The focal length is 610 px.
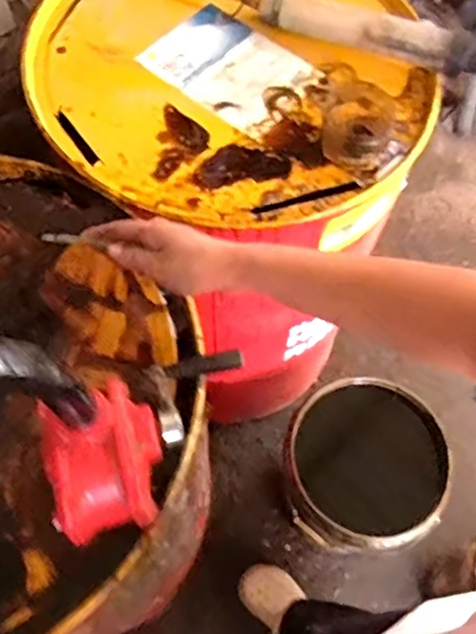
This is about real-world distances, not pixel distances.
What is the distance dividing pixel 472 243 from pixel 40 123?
4.347 ft

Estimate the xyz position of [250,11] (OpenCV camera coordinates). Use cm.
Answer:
(1.9, -43.7, 86.1)

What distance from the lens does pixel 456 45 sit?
2.645 ft

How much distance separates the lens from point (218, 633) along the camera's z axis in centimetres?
129.2

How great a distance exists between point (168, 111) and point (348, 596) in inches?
43.68

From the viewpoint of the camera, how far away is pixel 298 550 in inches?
54.72

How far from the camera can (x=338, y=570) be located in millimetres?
1377

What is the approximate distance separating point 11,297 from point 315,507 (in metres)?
0.65

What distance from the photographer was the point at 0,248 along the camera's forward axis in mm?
707

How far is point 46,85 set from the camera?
2.641 ft

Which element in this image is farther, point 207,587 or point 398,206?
point 398,206

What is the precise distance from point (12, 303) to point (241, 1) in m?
0.54

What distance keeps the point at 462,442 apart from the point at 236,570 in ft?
1.93

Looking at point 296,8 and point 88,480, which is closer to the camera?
point 88,480

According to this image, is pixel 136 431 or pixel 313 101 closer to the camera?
pixel 136 431

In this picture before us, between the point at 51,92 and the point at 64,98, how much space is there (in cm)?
1.8

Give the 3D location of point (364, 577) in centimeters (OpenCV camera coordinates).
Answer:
(28.9, 59.1, 137.2)

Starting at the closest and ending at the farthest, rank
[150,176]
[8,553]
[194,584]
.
1. [8,553]
2. [150,176]
3. [194,584]

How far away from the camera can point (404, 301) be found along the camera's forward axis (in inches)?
17.49

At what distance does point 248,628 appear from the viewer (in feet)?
4.26

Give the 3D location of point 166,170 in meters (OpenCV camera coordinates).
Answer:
(-0.089, -0.185, 0.767)

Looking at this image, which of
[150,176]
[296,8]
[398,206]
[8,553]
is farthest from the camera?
[398,206]

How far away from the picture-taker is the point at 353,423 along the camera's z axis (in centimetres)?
98.4
